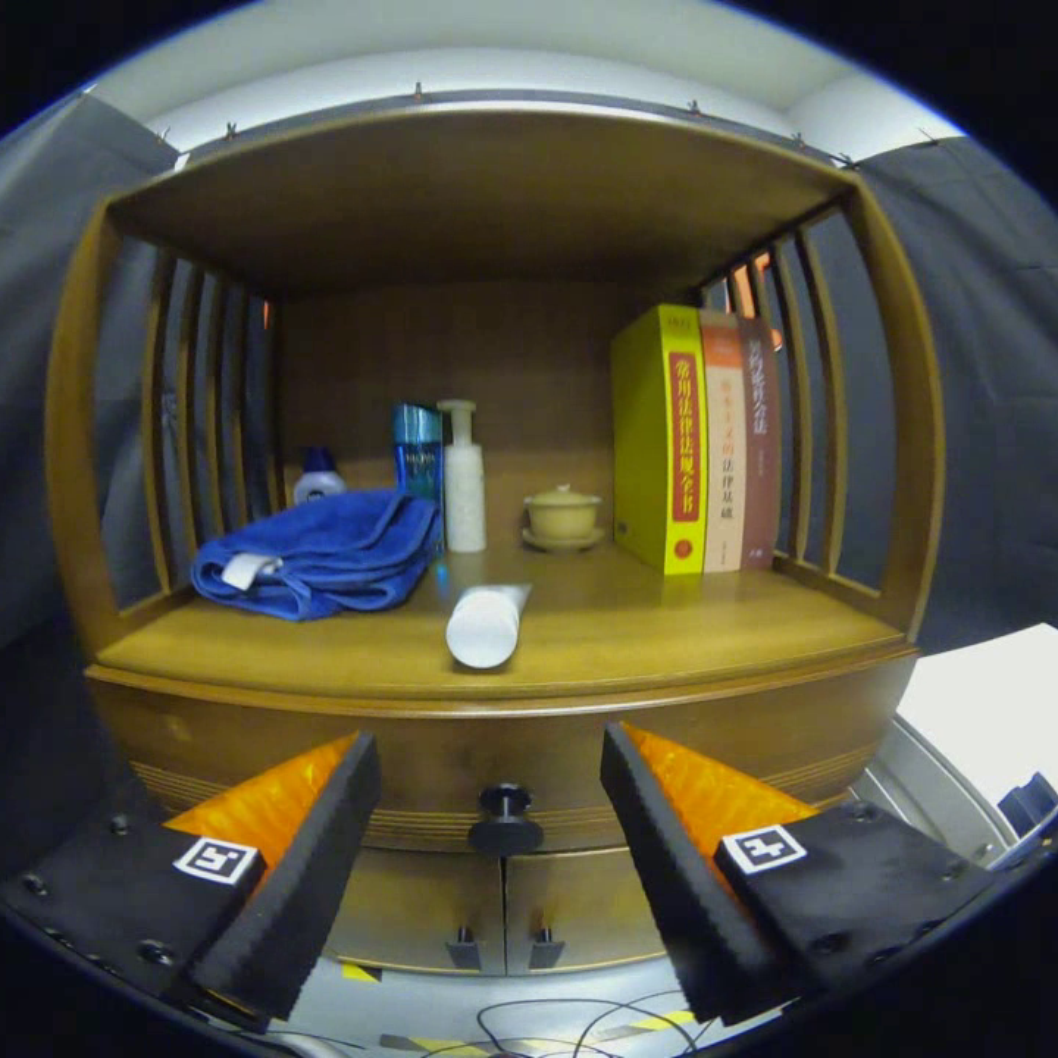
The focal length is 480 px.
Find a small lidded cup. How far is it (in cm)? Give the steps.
Pixel: (562, 516)
Opposite edges: (523, 517), (598, 517)
Apparent span = 598 - 523 = 75 px
True span: about 7.7 cm
Depth = focal length * true span / apparent span = 480 * 7.7 / 75 = 49.3 cm
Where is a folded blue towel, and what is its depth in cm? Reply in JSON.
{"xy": [322, 550], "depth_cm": 32.6}
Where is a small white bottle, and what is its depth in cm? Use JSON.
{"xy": [319, 476], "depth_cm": 50.3}
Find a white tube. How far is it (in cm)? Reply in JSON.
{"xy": [487, 623], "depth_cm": 23.9}
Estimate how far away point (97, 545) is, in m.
0.242
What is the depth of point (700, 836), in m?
0.075
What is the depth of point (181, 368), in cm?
32.7
